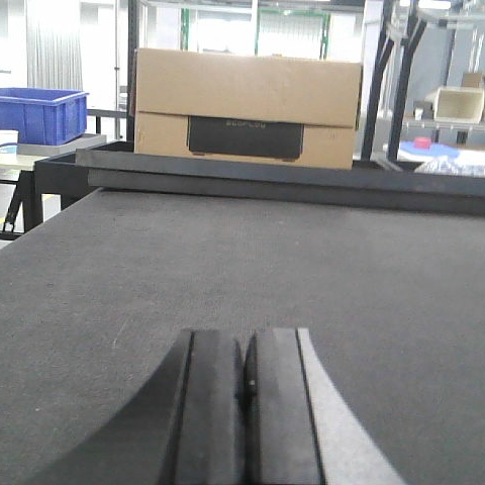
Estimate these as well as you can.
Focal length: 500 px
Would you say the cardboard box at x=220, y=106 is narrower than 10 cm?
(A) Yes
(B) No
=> B
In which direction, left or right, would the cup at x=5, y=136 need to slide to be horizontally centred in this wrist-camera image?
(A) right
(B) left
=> A
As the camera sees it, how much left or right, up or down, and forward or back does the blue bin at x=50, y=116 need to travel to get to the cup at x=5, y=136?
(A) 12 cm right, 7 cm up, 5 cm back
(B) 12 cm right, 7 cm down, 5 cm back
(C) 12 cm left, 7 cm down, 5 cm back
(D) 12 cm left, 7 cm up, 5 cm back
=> C
